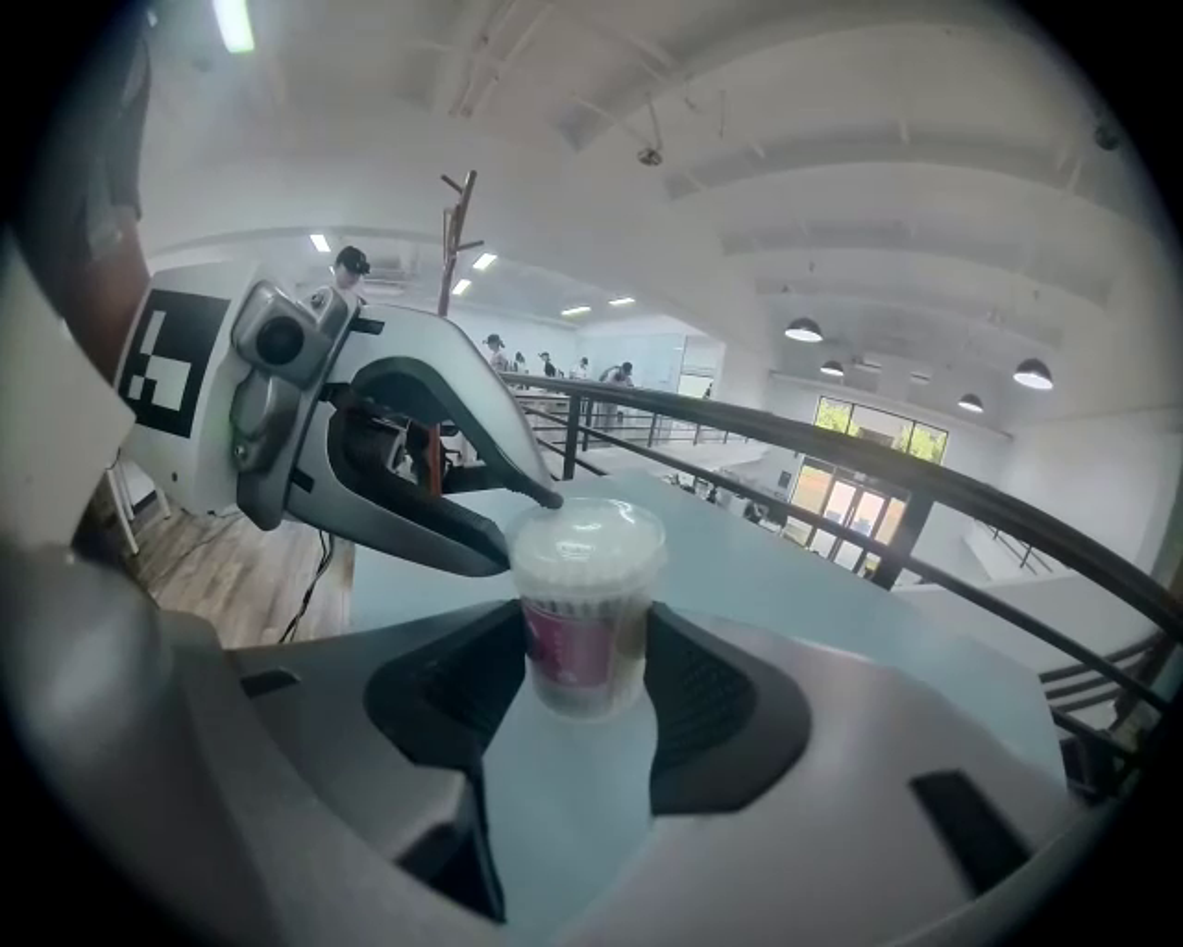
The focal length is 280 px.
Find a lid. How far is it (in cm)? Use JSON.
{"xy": [588, 539], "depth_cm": 9.5}
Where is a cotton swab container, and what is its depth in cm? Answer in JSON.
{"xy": [581, 637], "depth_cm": 7.9}
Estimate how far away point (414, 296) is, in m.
4.553
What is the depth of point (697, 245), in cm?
328.4
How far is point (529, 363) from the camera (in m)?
5.696
